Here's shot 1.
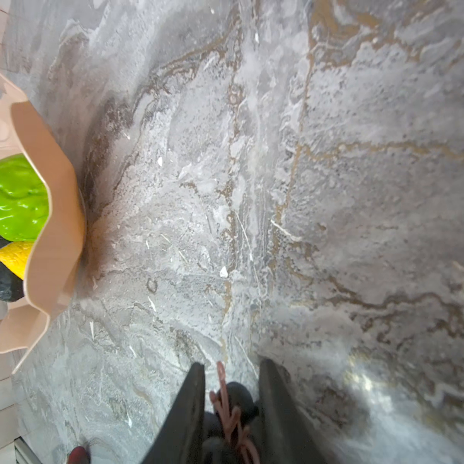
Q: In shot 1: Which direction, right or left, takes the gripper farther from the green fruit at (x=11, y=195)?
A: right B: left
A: A
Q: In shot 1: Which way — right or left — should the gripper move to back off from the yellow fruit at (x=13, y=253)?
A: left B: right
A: B
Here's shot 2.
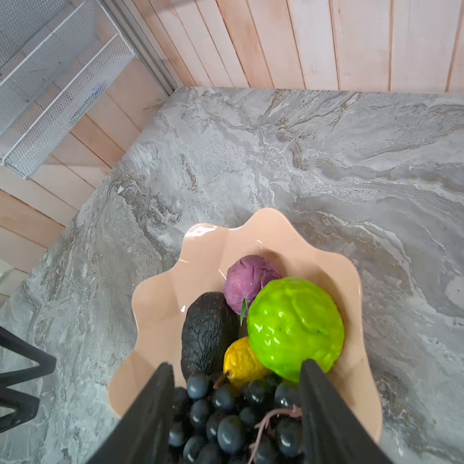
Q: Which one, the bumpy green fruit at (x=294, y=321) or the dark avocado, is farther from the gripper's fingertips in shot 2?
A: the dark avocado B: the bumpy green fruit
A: A
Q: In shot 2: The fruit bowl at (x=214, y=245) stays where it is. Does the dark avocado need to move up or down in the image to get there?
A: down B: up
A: B
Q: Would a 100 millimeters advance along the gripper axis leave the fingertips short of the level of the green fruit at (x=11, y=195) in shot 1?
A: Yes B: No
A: A
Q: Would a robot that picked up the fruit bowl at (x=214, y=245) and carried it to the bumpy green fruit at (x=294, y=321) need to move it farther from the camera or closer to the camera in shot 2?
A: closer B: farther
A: A
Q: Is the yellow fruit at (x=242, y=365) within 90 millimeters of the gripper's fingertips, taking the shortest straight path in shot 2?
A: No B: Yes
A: A
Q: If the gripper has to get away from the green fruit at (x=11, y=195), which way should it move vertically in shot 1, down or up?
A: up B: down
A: B
